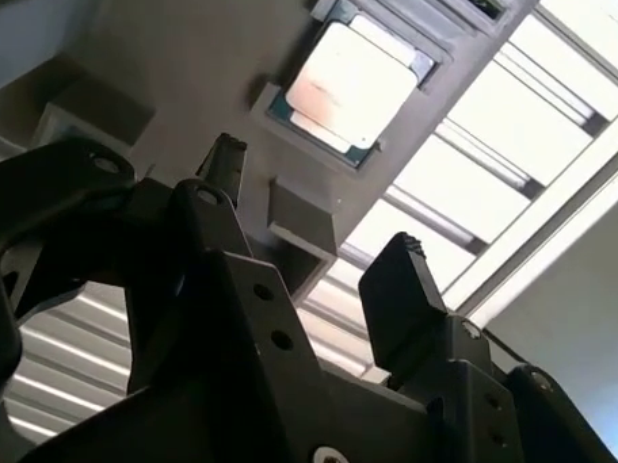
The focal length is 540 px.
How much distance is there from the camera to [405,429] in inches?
3.34

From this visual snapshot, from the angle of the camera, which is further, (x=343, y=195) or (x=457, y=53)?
(x=343, y=195)

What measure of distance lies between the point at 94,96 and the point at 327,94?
0.305 ft

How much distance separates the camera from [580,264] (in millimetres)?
1338

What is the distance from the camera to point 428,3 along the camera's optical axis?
210 mm

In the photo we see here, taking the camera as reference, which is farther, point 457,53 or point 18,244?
point 457,53

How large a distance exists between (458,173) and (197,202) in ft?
0.591

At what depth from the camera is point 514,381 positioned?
112 millimetres

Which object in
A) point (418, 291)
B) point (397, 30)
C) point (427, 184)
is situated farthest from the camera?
point (427, 184)

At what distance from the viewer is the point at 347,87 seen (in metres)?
0.212

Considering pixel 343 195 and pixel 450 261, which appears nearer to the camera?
pixel 343 195

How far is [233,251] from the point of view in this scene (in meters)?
0.097

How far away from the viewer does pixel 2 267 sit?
75mm

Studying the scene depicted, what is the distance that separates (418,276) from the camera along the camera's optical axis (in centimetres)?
13.5

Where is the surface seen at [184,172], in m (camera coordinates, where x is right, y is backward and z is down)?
(-0.057, -0.244, -0.027)

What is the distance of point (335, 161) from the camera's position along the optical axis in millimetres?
233

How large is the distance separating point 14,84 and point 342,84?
0.451 feet

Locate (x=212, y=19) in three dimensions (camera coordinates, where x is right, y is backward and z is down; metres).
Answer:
(-0.038, -0.210, -0.084)

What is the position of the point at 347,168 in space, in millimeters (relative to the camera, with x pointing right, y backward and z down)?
(17, -234, -27)

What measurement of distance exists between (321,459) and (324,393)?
0.012 m

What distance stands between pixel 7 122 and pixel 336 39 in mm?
147

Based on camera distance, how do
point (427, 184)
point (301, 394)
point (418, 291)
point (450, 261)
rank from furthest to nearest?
point (450, 261), point (427, 184), point (418, 291), point (301, 394)

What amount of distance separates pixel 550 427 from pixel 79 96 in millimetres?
190
